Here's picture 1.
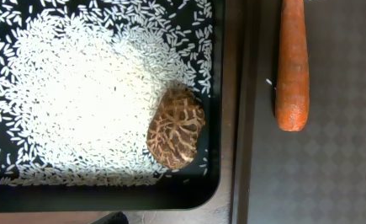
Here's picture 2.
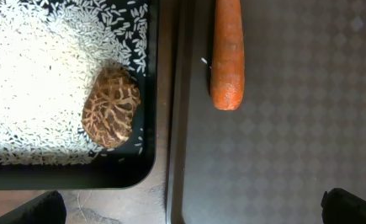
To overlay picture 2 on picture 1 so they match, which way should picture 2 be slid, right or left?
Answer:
right
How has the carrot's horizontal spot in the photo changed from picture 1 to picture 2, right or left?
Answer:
left
